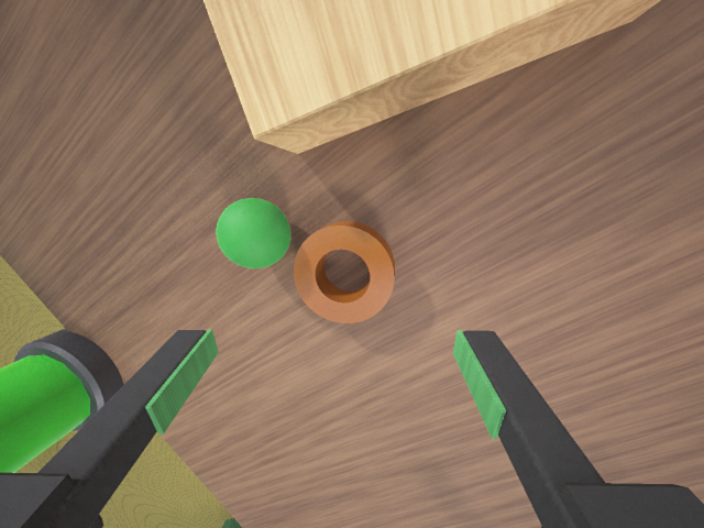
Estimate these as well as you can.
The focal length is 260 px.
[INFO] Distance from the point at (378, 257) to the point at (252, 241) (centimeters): 7
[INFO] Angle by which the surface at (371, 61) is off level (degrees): 0
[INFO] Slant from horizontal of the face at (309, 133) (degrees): 90
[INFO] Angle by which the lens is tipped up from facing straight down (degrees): 19
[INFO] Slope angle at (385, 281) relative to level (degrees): 0
